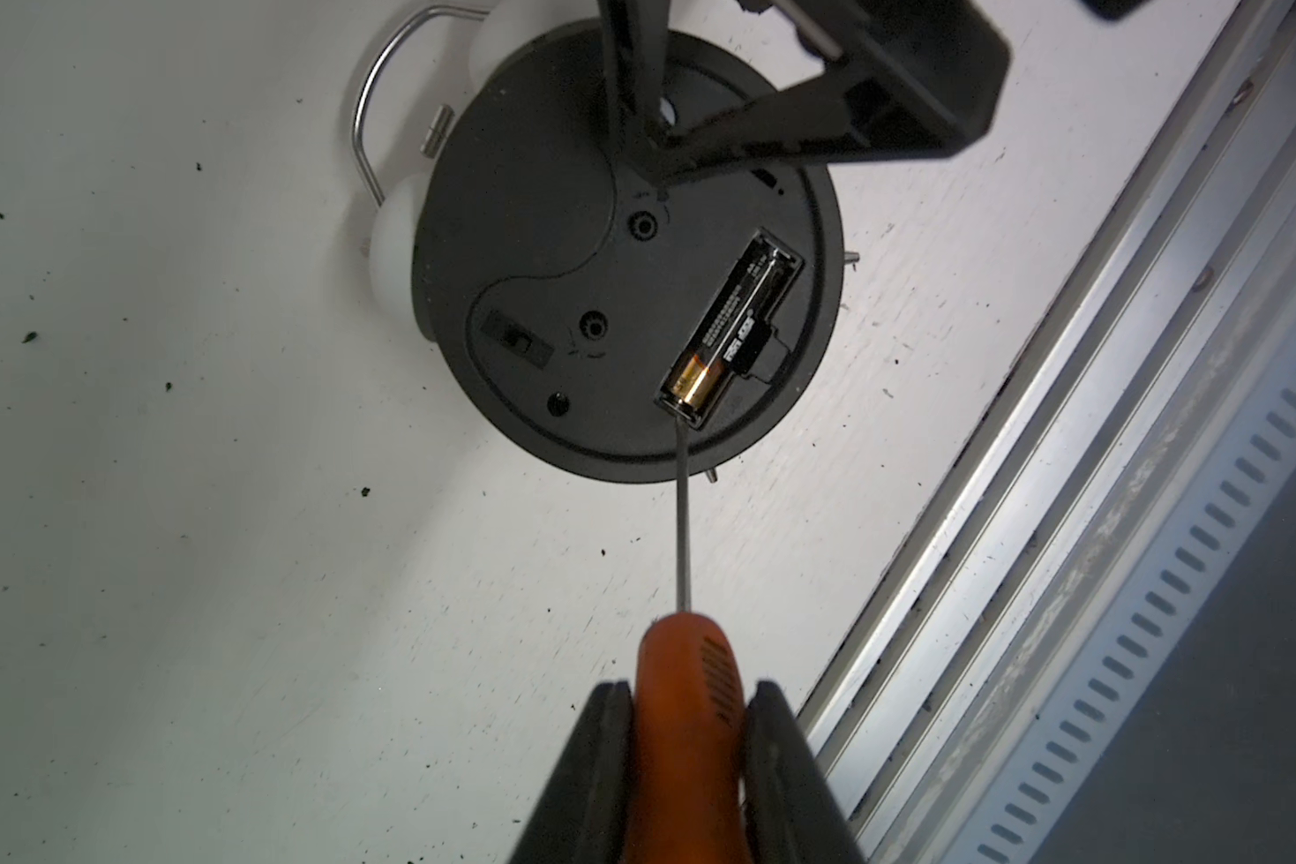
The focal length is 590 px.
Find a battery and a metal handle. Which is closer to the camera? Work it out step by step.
Battery: pixel (734, 330), depth: about 17.2 cm
Metal handle: pixel (434, 11), depth: about 19.7 cm
Depths: 17.2 < 19.7
Answer: battery
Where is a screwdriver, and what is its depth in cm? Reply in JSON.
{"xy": [687, 863], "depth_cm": 6.0}
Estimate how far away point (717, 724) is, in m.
0.078
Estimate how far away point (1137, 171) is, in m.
0.235
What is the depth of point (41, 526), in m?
0.210
